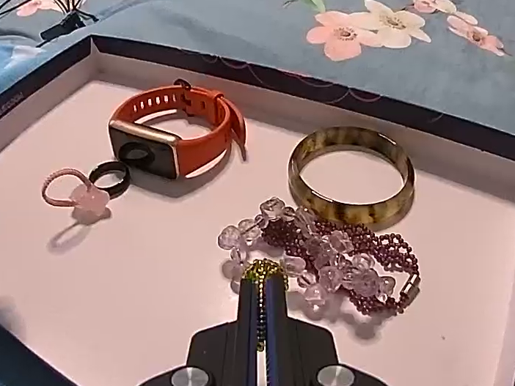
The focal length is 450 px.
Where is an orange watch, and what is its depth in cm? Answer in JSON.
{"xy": [166, 154], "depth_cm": 21.4}
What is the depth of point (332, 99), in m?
0.24
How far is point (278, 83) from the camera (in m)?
0.25
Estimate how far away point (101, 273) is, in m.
0.19
